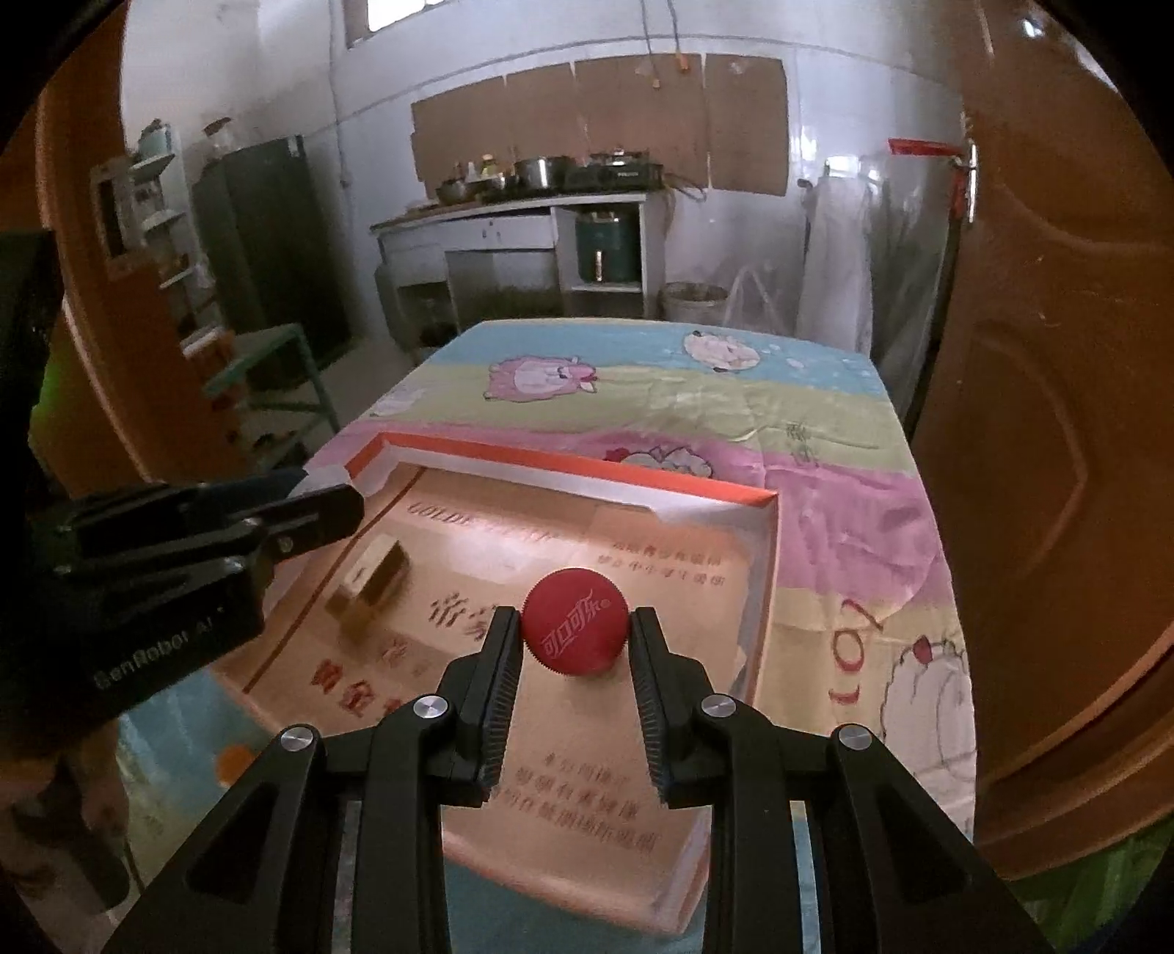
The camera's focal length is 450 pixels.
[INFO] width of the red bottle cap: 1 inch
[INFO] camera proximity the red bottle cap vs the small tan block: the red bottle cap
